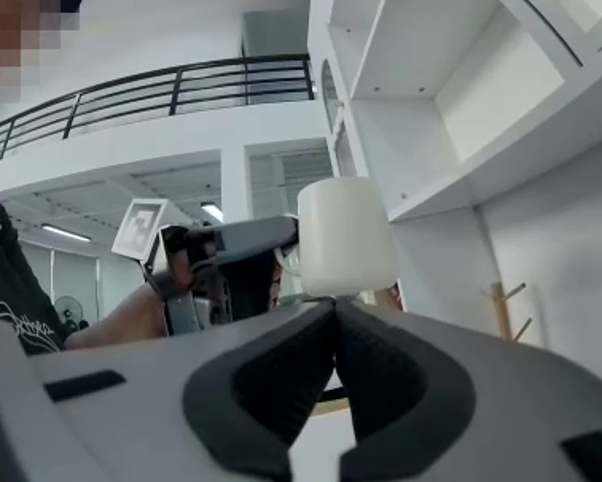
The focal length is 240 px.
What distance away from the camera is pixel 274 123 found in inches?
79.42

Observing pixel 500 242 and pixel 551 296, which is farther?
pixel 500 242

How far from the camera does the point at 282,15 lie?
2.456 m

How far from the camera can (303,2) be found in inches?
88.86

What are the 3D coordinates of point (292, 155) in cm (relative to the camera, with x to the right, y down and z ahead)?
(-11.0, -92.3, 250.1)

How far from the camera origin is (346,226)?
19.1 cm

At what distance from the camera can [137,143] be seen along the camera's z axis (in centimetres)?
200.3

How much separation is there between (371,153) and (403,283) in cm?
28.0

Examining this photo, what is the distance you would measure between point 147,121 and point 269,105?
124.9 centimetres

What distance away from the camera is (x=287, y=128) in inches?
79.12

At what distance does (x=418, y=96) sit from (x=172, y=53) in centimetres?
342.5

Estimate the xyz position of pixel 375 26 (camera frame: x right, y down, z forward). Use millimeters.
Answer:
(121, -371, 300)

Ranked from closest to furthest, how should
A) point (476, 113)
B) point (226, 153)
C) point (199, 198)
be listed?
point (476, 113) < point (226, 153) < point (199, 198)

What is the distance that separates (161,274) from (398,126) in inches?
21.26

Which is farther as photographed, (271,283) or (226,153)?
(226,153)

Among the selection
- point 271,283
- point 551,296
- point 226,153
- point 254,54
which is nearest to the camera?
point 271,283

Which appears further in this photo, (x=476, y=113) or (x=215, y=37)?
(x=215, y=37)

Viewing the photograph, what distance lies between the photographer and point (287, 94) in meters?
2.344

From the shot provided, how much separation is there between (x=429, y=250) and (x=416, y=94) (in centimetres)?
39.5

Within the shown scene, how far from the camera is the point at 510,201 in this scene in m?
0.372

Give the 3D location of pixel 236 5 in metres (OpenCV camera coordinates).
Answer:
(-1.001, -3.029, 2.242)

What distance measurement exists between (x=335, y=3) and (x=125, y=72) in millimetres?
3390

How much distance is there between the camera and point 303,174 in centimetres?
301.7
